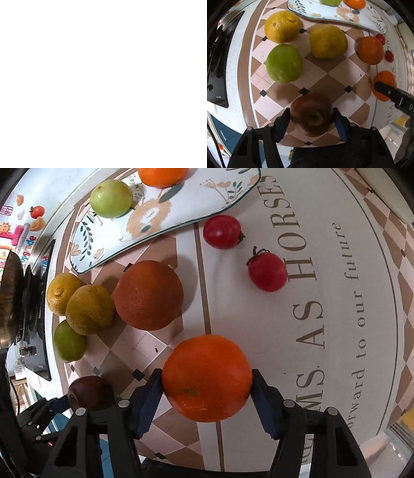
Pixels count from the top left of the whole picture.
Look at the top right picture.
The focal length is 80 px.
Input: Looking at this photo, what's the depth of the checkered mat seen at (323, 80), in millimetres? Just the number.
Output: 135
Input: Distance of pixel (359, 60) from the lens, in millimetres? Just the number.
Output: 131
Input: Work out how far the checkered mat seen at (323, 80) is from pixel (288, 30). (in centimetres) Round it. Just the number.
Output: 10
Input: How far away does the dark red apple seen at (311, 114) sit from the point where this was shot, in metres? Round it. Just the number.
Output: 0.09
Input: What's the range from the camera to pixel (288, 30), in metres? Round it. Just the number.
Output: 0.09
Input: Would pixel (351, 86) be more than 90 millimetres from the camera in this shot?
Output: yes
